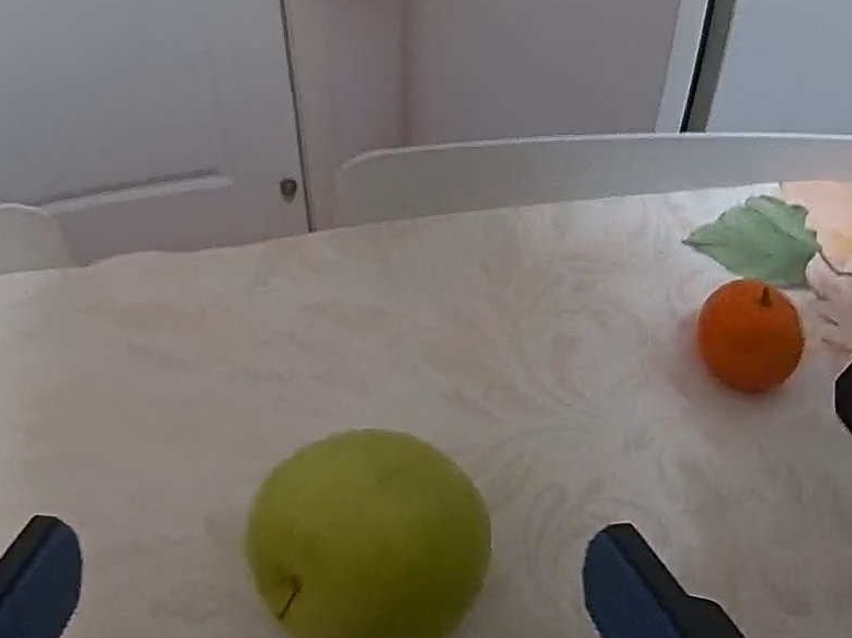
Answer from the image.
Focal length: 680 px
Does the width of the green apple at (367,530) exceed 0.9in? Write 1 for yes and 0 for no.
1
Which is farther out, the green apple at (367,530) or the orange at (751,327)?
The orange.
